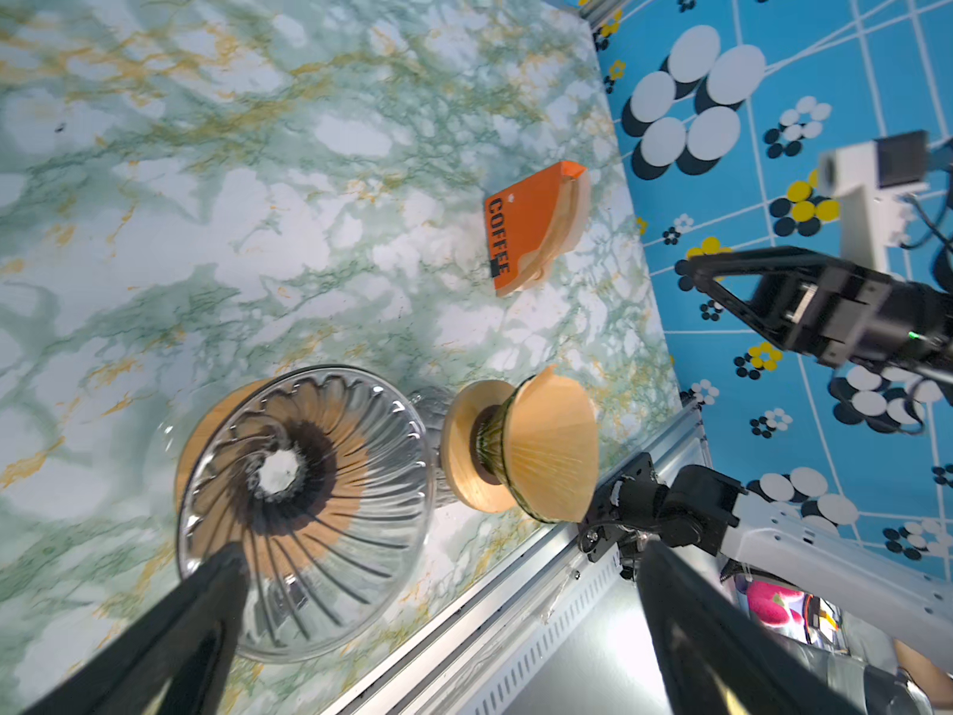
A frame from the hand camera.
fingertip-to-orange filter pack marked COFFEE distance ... 0.41 m
